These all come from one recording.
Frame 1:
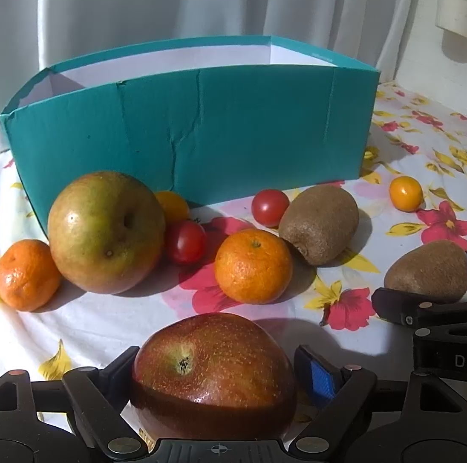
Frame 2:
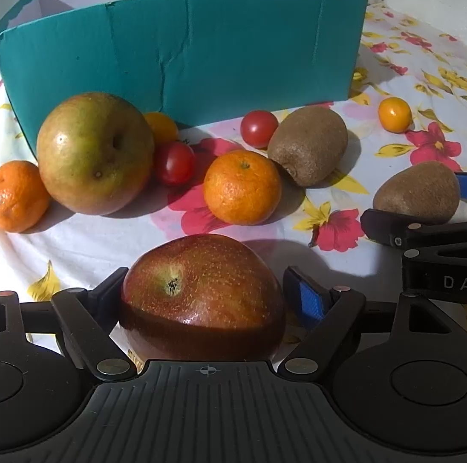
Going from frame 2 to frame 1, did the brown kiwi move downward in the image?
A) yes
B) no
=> A
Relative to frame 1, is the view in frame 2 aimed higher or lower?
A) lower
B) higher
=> A
